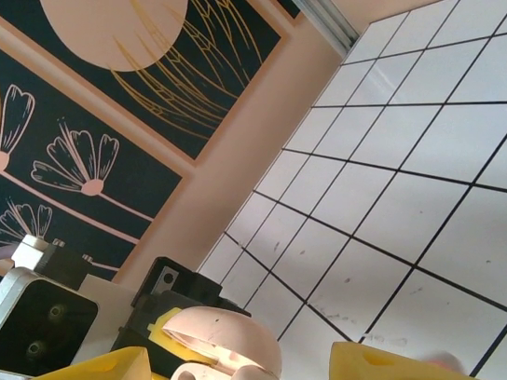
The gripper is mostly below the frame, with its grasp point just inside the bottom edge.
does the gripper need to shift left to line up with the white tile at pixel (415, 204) No
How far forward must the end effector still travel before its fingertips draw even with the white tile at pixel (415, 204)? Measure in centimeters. ~31.0 cm
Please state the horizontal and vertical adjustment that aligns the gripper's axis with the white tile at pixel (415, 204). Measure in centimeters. 20.3 cm to the right / 8.7 cm down
